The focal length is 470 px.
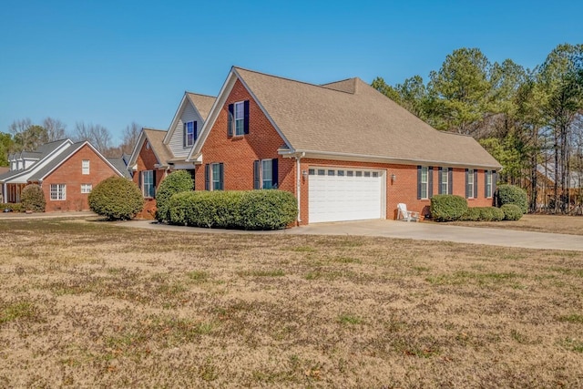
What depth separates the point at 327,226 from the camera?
62.2ft

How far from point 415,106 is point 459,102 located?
5.93 m

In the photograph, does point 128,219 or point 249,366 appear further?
point 128,219

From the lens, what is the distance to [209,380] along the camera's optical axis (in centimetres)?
404

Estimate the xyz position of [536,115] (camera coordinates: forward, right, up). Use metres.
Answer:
(33.31, 17.42, 5.62)

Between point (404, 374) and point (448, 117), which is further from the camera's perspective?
point (448, 117)

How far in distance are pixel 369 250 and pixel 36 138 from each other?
7956 centimetres

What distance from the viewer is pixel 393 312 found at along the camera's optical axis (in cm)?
602

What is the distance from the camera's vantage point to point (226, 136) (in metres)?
22.2

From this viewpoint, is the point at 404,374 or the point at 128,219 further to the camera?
the point at 128,219

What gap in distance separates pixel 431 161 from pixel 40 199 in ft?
102

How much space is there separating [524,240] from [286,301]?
11.0m

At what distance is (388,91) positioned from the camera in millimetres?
41969

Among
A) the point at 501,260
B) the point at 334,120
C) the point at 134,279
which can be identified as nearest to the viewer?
the point at 134,279

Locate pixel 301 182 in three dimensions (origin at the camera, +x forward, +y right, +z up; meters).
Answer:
(18.94, 0.42, 0.48)

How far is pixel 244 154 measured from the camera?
21250mm

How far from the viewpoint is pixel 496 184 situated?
30.3 metres

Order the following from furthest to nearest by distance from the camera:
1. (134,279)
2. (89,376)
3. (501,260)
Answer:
(501,260) → (134,279) → (89,376)

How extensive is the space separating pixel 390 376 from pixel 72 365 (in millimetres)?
2885

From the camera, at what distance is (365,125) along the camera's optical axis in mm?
23469

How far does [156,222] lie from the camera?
22.8m

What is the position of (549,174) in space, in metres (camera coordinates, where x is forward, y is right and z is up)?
(37.69, 20.73, 1.61)

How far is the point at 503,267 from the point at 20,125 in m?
86.3
